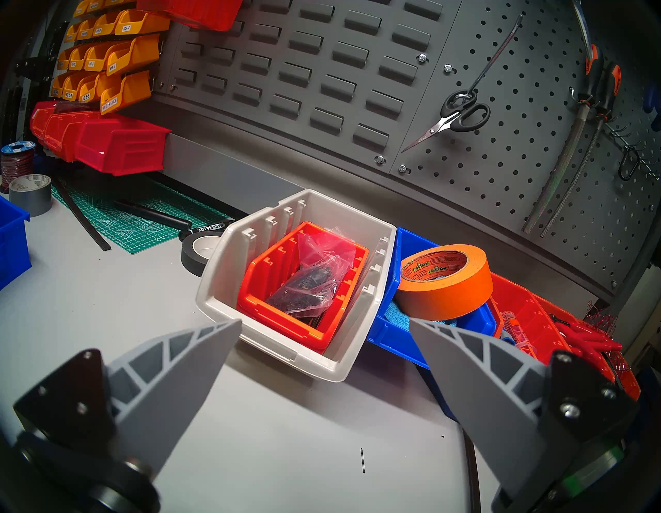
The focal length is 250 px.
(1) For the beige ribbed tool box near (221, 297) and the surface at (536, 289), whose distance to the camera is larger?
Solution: The surface at (536, 289).
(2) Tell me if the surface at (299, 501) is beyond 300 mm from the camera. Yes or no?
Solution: No.
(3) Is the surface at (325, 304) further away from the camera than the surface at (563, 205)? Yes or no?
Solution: No.
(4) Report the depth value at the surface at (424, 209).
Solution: Approximately 390 mm.
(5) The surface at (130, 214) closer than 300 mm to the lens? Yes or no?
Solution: No.
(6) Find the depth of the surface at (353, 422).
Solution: Approximately 254 mm.
